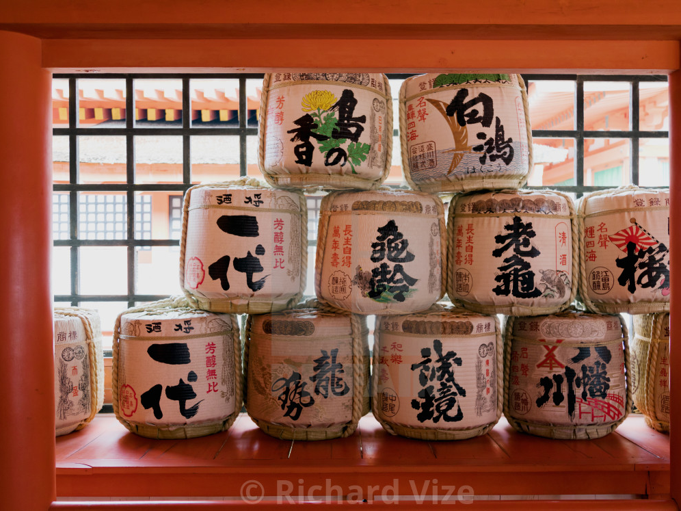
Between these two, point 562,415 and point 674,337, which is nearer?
point 674,337

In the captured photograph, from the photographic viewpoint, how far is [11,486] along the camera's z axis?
2.97ft

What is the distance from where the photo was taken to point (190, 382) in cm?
147

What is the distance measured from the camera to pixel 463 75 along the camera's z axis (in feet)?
5.04

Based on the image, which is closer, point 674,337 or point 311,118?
point 674,337

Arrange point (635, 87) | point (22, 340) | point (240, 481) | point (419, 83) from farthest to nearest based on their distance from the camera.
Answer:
point (635, 87) → point (419, 83) → point (240, 481) → point (22, 340)

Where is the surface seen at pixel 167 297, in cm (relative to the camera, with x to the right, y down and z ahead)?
(-59, 15, 179)

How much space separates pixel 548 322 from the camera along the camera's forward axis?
4.95ft

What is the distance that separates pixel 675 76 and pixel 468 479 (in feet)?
3.45

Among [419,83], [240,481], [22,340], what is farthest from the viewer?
[419,83]

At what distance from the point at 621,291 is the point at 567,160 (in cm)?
63

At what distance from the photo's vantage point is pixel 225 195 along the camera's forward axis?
148cm

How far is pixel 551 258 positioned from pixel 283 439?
94 centimetres

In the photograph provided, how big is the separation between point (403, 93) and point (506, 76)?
12.7 inches

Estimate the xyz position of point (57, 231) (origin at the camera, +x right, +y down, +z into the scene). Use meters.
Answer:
(-0.70, -0.06, 1.30)

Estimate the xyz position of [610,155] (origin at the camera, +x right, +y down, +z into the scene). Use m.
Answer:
(1.03, -0.38, 1.93)

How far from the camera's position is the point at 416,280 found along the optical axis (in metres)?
1.45

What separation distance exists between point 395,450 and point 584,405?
57 cm

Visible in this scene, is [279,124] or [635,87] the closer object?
[279,124]

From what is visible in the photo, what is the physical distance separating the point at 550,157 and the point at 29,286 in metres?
1.71

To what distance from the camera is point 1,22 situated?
0.88m

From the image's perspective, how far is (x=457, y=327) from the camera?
4.75 feet

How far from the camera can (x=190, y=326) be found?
1484 millimetres
